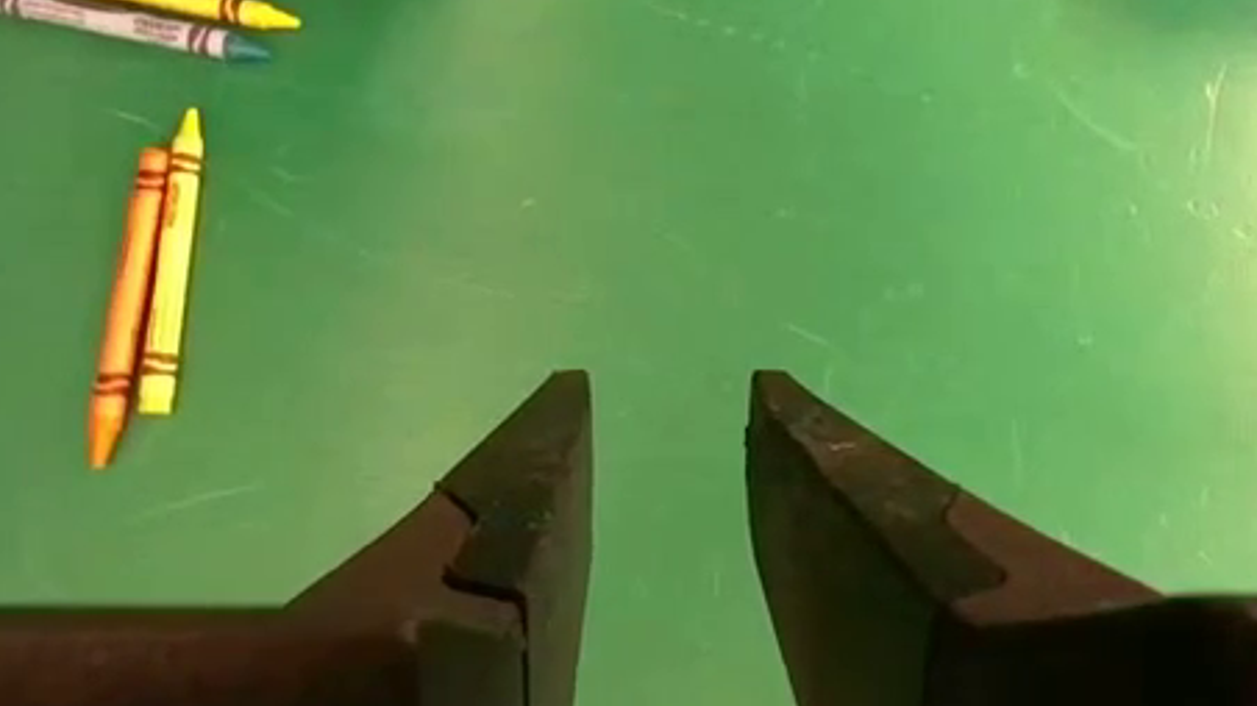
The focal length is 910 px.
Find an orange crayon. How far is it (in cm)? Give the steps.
Pixel: (109, 409)
Edge pixels: (97, 468), (158, 149)
Span in the image = √((158 − 97)² + (468 − 149)²) = 325 px
Actual span ≈ 9.2 cm
Depth = focal length × actual span / span in the image = 910 × 9.2 / 325 = 25.8 cm
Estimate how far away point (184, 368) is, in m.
0.256
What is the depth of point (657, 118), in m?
0.288
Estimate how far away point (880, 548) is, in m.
0.069
